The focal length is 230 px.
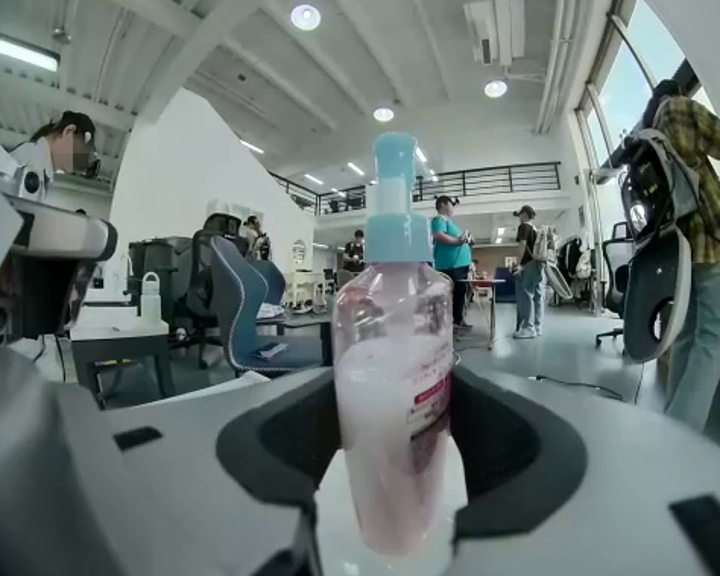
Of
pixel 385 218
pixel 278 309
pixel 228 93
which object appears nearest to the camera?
pixel 385 218

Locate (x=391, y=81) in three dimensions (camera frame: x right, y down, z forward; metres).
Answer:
(0.595, -5.074, 4.294)

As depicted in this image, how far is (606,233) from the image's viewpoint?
2146 mm

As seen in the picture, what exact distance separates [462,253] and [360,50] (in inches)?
204.99

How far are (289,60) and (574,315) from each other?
7.87 meters

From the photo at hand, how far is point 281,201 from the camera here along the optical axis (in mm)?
4521

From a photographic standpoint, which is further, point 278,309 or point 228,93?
point 228,93

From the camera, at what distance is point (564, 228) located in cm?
397.2

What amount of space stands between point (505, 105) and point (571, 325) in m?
5.68

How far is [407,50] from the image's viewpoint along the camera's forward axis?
336.8 centimetres

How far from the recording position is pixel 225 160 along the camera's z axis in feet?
10.68

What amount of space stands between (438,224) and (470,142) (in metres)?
4.56

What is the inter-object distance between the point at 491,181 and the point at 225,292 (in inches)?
236.01

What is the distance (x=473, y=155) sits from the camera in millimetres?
4918

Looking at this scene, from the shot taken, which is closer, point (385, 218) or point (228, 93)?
point (385, 218)

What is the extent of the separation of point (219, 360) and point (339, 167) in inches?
273.61

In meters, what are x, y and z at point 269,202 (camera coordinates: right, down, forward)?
(-1.806, -1.611, 4.235)

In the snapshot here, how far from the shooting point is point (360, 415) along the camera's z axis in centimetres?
7.8

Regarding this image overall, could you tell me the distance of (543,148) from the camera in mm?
3884

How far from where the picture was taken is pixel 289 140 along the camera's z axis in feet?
23.55

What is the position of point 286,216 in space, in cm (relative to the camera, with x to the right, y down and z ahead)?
(-158.5, -146.9, 467.2)

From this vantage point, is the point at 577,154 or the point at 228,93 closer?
the point at 577,154

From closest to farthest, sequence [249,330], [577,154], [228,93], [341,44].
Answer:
1. [249,330]
2. [577,154]
3. [341,44]
4. [228,93]
